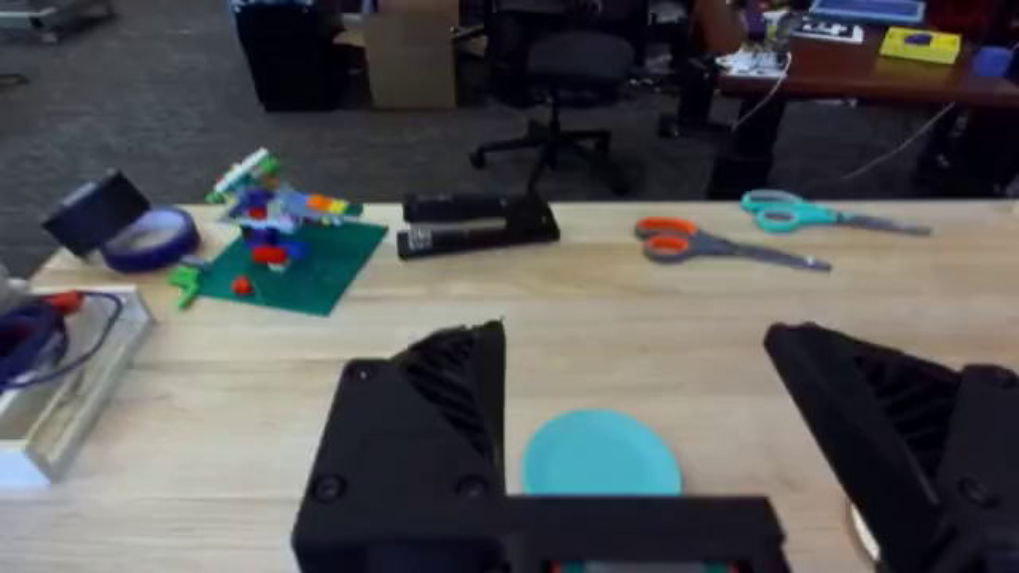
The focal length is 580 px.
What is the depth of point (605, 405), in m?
0.485
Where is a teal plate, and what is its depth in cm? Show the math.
Location: (604, 454)
Edges: (524, 451), (672, 453)
Size in pixels = sqrt((672 - 524)**2 + (453 - 451)**2) = 148 px
True size ~ 11.2 cm
Depth = focal length * true size / size in pixels = 580 * 11.2 / 148 = 43.9 cm
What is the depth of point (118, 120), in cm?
317.0
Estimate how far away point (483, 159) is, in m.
2.681
